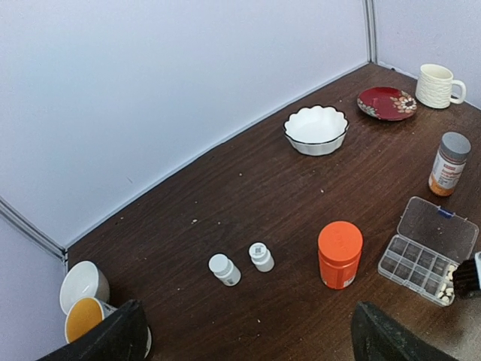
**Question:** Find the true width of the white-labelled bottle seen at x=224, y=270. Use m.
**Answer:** 0.03 metres

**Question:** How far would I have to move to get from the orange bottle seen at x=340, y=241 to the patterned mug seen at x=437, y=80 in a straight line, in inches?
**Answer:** 20 inches

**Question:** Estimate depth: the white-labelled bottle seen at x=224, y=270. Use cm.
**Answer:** 34 centimetres

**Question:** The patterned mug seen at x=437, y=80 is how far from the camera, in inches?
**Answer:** 18 inches

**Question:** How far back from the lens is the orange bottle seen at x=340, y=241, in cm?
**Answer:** 27 centimetres

